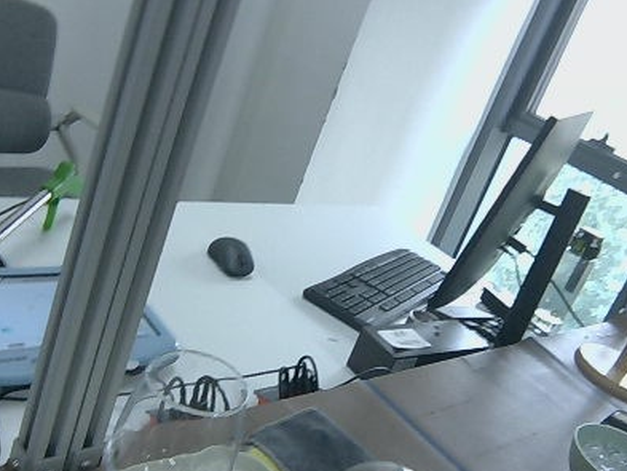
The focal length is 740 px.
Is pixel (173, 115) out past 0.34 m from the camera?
yes
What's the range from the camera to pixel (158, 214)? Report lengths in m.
0.557 m
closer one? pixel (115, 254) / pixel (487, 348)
pixel (115, 254)
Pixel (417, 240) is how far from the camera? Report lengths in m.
1.825 m
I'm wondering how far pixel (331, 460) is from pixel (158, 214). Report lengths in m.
0.317 m
